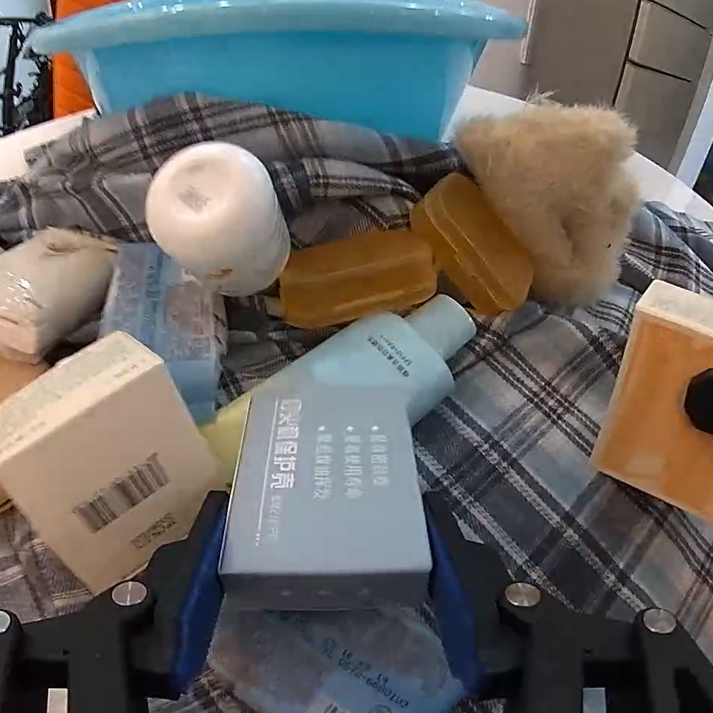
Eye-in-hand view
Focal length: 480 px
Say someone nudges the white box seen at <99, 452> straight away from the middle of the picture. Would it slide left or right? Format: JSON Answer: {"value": "left"}
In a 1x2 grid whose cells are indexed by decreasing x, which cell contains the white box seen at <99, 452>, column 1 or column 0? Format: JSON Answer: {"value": "column 1"}
